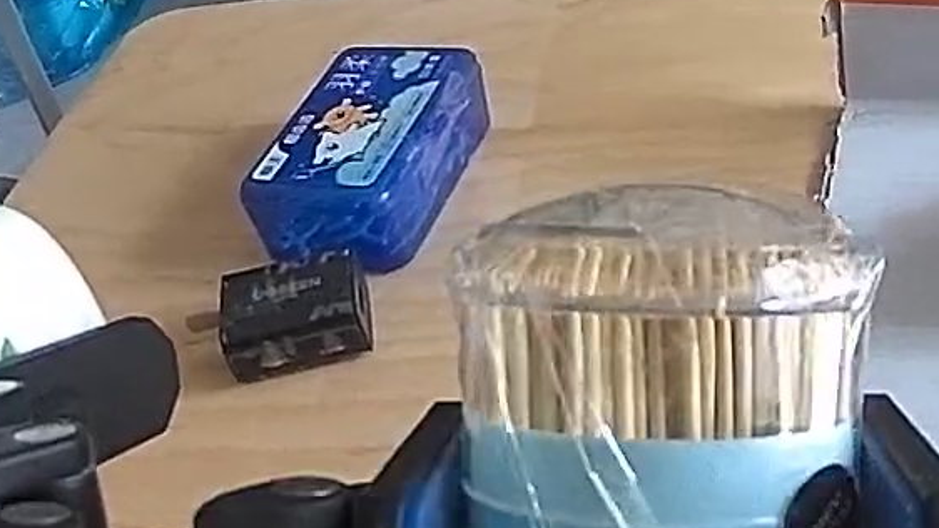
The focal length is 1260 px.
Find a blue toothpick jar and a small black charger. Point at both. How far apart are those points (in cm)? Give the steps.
Blue toothpick jar: at (664, 431), depth: about 11.2 cm
Small black charger: at (296, 323), depth: about 35.6 cm
Gap in the image plane: about 11.0 cm
Depth gap = 35.6 - 11.2 = 24.4 cm
Total distance = sqrt(gap in the image plane^2 + depth gap^2) = sqrt(11.0^2 + 24.4^2) = 26.8 cm
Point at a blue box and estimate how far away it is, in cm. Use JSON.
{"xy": [366, 156], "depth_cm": 39.7}
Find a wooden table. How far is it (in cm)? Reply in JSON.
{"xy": [647, 30], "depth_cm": 49.5}
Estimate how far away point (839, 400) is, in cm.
11.8
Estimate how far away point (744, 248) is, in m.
0.119
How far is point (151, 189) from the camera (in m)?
0.455
